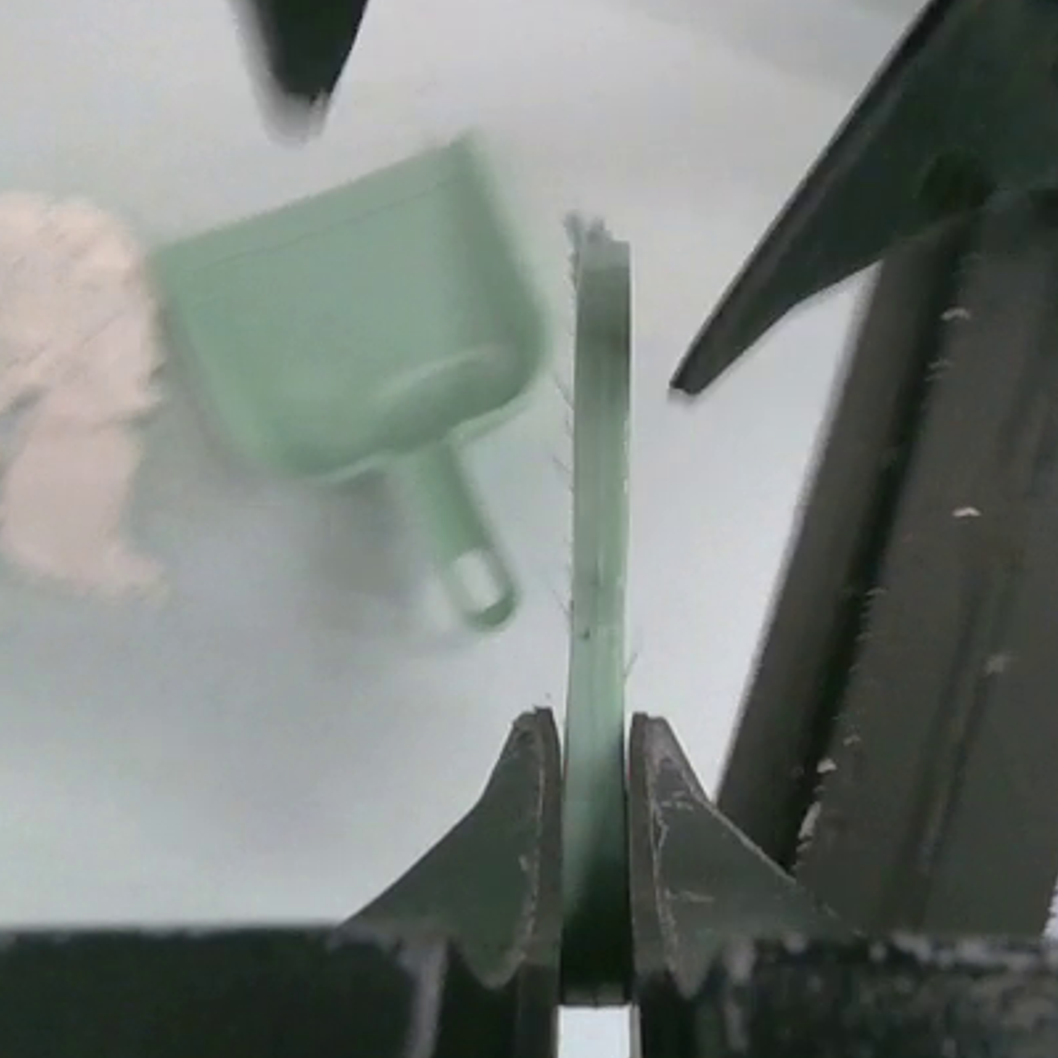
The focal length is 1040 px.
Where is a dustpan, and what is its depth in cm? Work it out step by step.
Position in the image: (361, 324)
Endpoints: (314, 198), (469, 623)
Size in the image = √((469 − 314)² + (623 − 198)²) = 452 px
True size ≈ 19.2 cm
Distance = focal length × true size / size in the image = 1040 × 19.2 / 452 = 44.2 cm
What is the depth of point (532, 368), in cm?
44.4
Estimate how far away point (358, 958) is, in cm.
4.2
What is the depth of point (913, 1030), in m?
0.04
